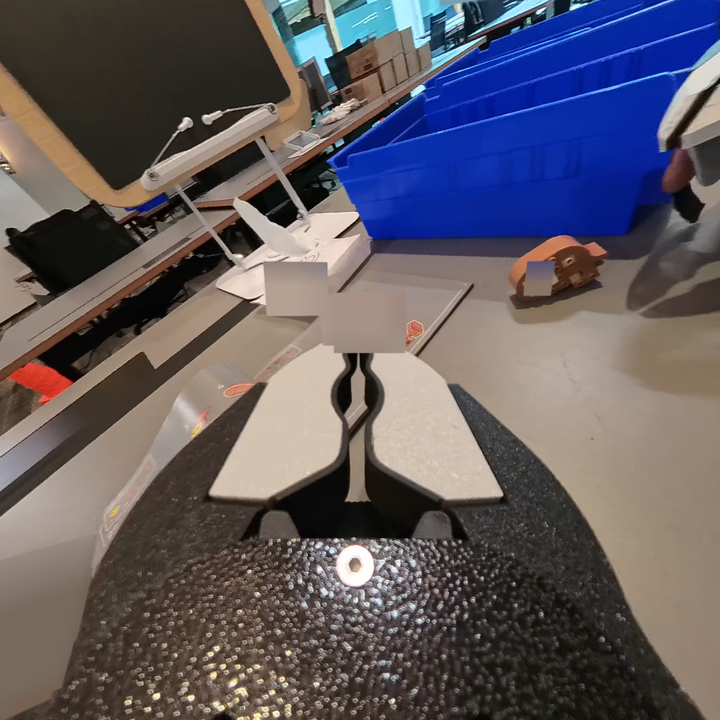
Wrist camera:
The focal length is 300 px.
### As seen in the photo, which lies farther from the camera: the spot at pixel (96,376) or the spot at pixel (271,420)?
The spot at pixel (96,376).

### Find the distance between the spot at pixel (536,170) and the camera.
Approximately 23.2 cm.

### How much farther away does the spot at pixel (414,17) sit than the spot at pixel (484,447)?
Approximately 470.7 cm.

